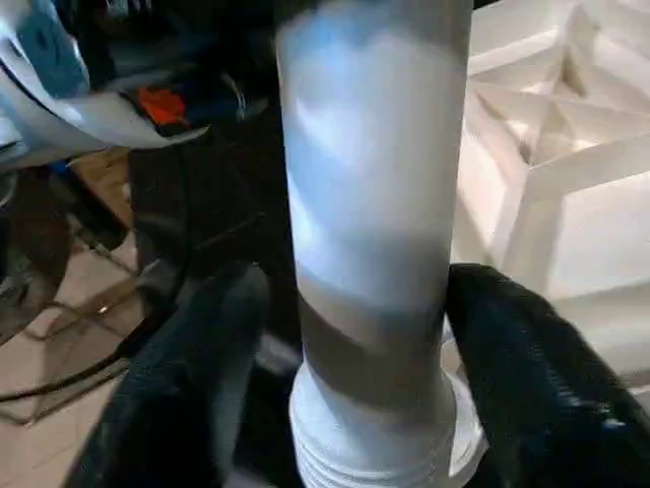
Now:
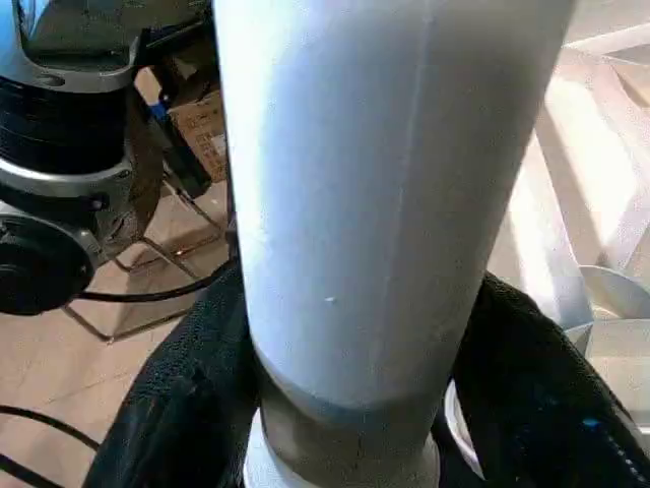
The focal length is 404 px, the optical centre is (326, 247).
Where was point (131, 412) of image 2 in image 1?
on the gripper
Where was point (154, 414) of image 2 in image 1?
on the gripper
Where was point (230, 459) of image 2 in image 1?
on the gripper
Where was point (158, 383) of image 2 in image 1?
on the gripper
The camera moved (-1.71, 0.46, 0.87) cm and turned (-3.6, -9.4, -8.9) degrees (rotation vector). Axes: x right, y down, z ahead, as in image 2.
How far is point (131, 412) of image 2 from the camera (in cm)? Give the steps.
Same point in image 1: it moves with the camera, so can't triangulate
Depth ≈ 5.9 cm
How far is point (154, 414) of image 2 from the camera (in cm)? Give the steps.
Same point in image 1: it moves with the camera, so can't triangulate
Depth ≈ 5.8 cm
